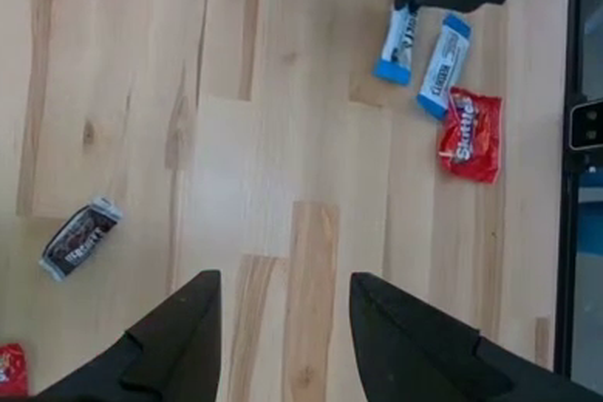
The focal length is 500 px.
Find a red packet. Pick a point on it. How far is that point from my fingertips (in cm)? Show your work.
Where the fingertips would meet: pixel (288, 293), depth ≈ 11.0 cm
Red packet: pixel (470, 153), depth ≈ 45.1 cm
Ahead = object depth - fingertip depth = 45.1 - 11.0 = 34.1 cm
Right of the fingertips ≈ 19.6 cm
Down from the fingertips ≈ -6.6 cm
Straight-line distance = sqrt(ahead^2 + right^2 + down^2) = sqrt(34.1^2 + 19.6^2 + (-6.6)^2) = 39.9 cm
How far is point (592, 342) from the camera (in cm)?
147.2
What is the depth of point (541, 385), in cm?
6.0
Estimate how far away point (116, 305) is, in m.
0.390
